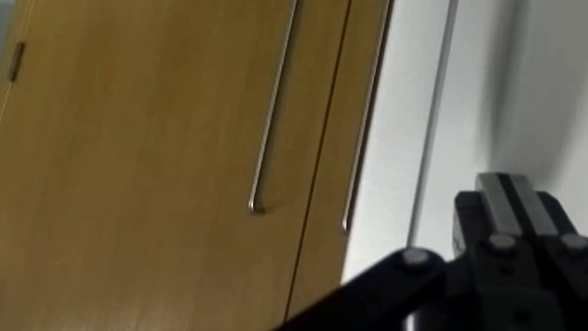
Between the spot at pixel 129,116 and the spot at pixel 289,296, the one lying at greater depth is the spot at pixel 129,116.
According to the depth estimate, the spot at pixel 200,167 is 1.4 m from the camera.
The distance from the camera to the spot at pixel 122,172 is 1.5 m.
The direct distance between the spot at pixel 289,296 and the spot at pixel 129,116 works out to 0.6 m.
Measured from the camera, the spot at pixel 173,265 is 1.4 m away.
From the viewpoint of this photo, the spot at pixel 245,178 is 1.4 m away.
